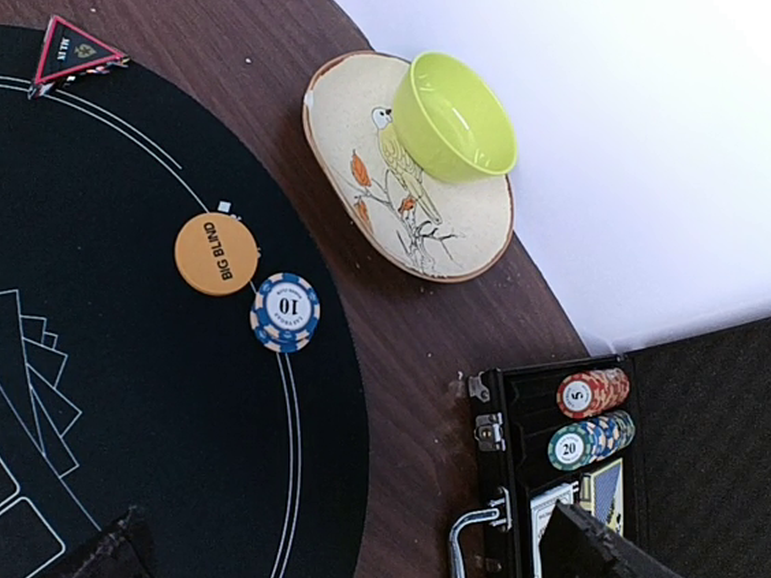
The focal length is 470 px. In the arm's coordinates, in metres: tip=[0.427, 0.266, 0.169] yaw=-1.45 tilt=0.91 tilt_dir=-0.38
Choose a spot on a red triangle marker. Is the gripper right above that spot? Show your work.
Red triangle marker: at (75, 52)
Going straight down, the gripper lands at: (196, 491)
Error right in the picture ≈ -0.114 m
Error up in the picture ≈ 0.237 m
Picture right, in the arm's axes = (cos(yaw), sin(yaw)) = (cos(-1.45), sin(-1.45)) = (0.121, -0.993)
Picture up, in the arm's axes = (-sin(yaw), cos(yaw)) = (0.993, 0.121)
Move = error right × picture right + error up × picture up = -0.114 × (0.121, -0.993) + 0.237 × (0.993, 0.121) = (0.222, 0.142) m
New position = tip + move = (0.427, 0.266) + (0.222, 0.142) = (0.649, 0.408) m
Length of the move = √(0.222² + 0.142²) = 0.264 m
Lined up (within 0.02 m)? 0.264 ≥ 0.02, so no
